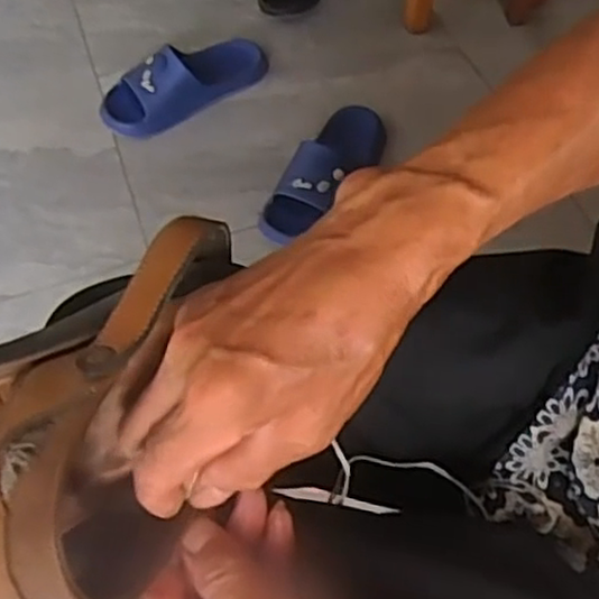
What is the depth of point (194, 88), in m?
1.18
